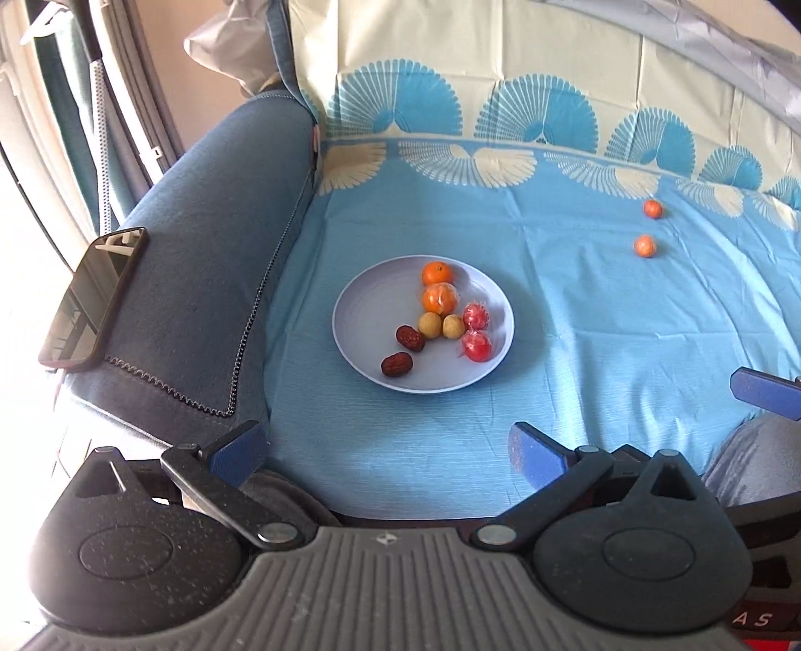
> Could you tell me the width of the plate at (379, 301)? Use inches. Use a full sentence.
Width-wise, the plate at (379, 301) comes in at 8 in.
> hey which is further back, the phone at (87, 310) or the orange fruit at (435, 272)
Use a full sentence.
Looking at the phone at (87, 310) and the orange fruit at (435, 272), the one further back is the orange fruit.
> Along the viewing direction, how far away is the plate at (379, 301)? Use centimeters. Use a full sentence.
The depth of the plate at (379, 301) is 45 cm.
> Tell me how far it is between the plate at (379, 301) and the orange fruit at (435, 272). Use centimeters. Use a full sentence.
The 3D distance between the plate at (379, 301) and the orange fruit at (435, 272) comes to 8 cm.
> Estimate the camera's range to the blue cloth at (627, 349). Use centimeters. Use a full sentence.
The estimated depth of the blue cloth at (627, 349) from the camera is 39 cm.
